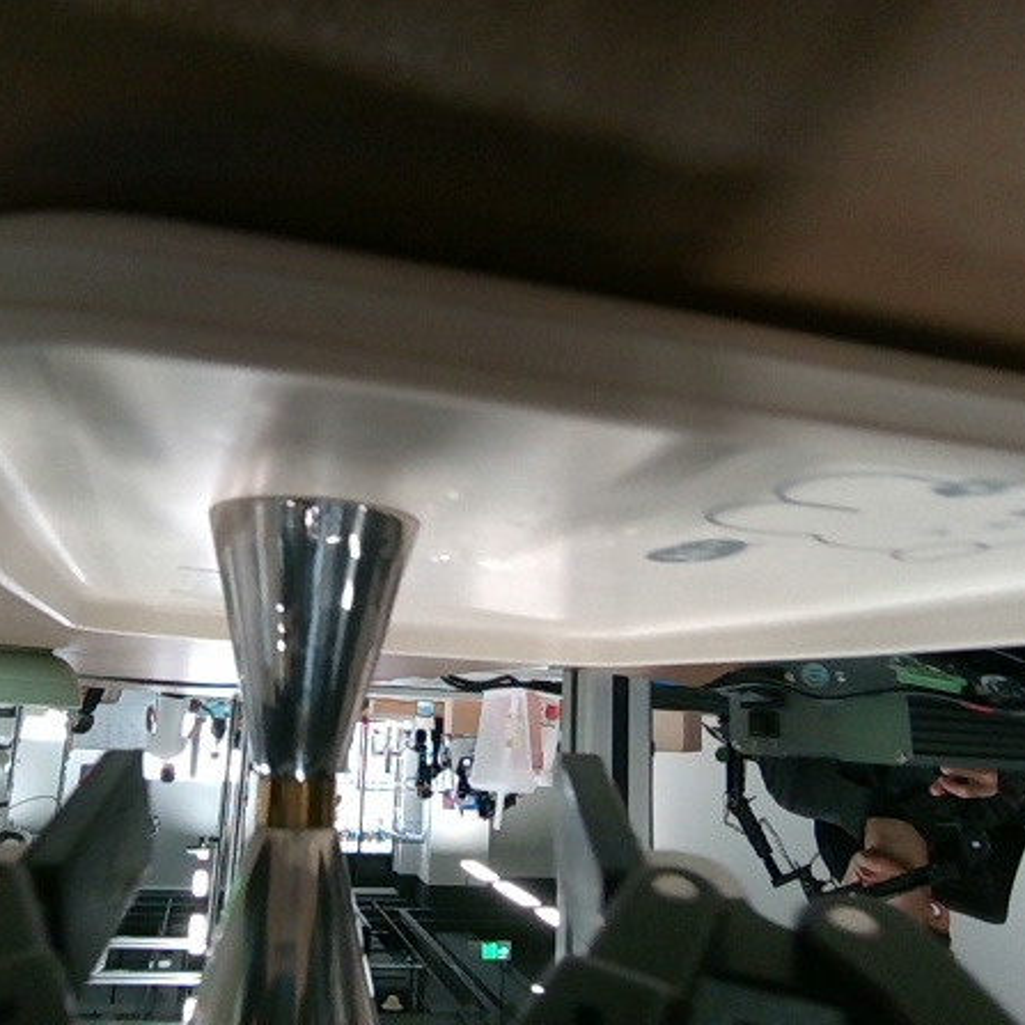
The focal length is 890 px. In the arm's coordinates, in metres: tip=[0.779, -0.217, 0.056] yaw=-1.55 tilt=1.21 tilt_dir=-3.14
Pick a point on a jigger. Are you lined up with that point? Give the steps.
Jigger: at (310, 565)
Going straight down, the gripper lands at: (355, 715)
Offset right in the image ≈ -0.008 m
Offset up in the image ≈ 0.019 m
Image right, in the arm's axes = (cos(yaw), sin(yaw)) = (cos(-1.55), sin(-1.55)) = (0.021, -1.000)
Image up, in the arm's axes = (-sin(yaw), cos(yaw)) = (1.000, 0.021)
Move = offset right × image right + offset up × image up = -0.008 × (0.021, -1.000) + 0.019 × (1.000, 0.021) = (0.019, 0.008) m
Target = tip + move = (0.779, -0.217) + (0.019, 0.008) = (0.798, -0.209) m
Length of the move = √(0.019² + 0.008²) = 0.021 m
Lined up (within 0.02 m)? 0.021 ≥ 0.02, so no
